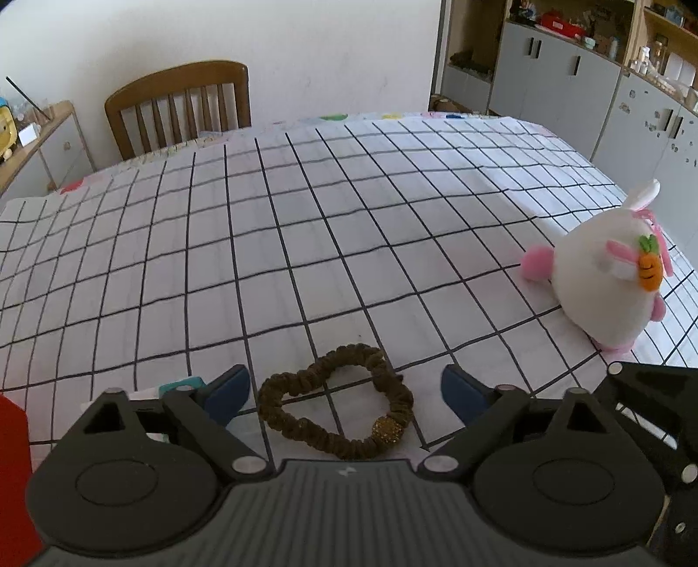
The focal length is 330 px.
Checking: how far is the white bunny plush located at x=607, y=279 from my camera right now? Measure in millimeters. 149 millimeters
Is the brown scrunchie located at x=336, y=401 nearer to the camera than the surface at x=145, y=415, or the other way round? the surface at x=145, y=415
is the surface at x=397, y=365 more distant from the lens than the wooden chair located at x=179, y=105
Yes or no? no
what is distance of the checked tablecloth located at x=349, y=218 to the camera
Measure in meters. 0.263 meters
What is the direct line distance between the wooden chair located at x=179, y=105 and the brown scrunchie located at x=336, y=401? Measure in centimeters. 99.0 centimeters
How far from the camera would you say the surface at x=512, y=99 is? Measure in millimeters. 1870 millimeters
